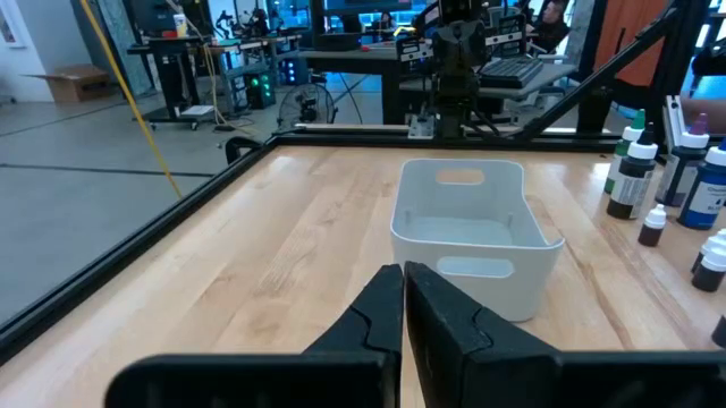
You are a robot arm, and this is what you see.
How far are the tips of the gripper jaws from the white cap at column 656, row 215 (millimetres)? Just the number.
435
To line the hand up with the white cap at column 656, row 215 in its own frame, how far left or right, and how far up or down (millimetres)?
315 right / 93 down
